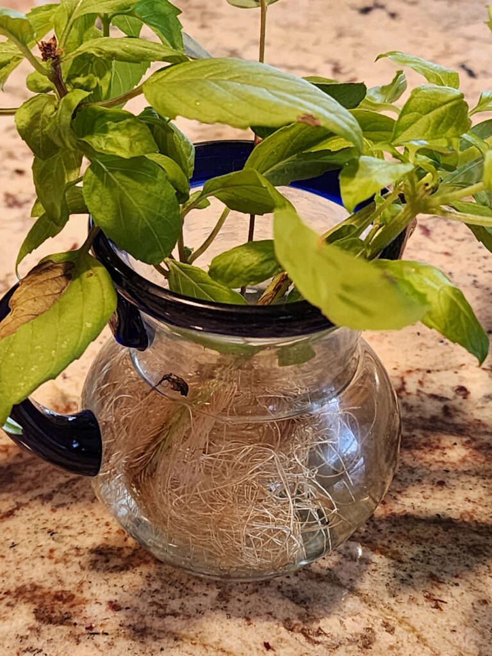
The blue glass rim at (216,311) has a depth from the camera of 390 mm.
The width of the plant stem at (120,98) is 3 mm.
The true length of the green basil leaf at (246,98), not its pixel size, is 61 mm.
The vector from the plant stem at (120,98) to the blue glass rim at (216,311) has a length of 75 mm.
